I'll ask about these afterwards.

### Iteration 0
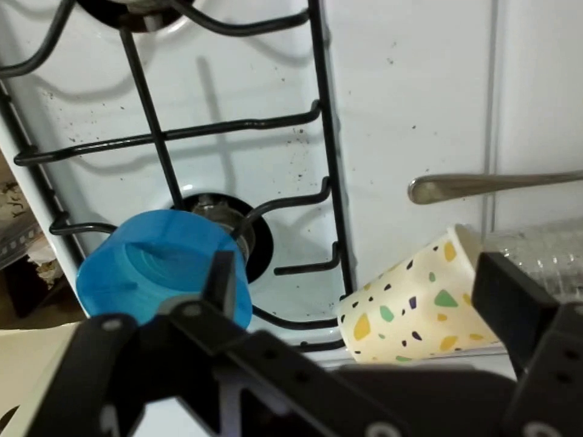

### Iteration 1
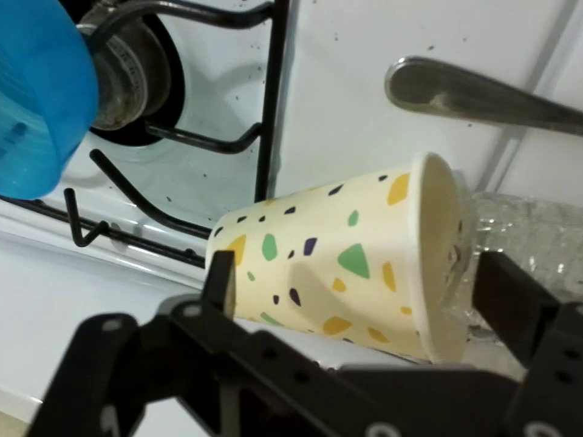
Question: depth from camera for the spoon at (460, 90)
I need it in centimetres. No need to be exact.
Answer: Somewhere near 19cm.

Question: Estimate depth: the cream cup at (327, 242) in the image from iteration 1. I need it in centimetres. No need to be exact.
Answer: I'd estimate 18cm.

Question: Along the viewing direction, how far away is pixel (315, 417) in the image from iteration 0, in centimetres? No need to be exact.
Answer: Roughly 7cm.

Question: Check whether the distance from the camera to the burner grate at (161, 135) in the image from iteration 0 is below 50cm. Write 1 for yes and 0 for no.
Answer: 1

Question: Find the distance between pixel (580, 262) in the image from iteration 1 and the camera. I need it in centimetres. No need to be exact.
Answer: It's about 18cm away.

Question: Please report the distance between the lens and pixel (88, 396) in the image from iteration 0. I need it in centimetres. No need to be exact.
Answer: Roughly 8cm.

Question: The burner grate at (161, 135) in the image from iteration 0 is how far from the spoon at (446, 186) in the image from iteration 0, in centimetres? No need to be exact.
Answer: I'd say 20cm.

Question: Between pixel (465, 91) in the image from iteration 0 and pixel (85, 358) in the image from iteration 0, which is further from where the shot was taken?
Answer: I'd go with pixel (465, 91) in the image from iteration 0.

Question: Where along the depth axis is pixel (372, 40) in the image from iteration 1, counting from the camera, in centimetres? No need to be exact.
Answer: 19cm or so.

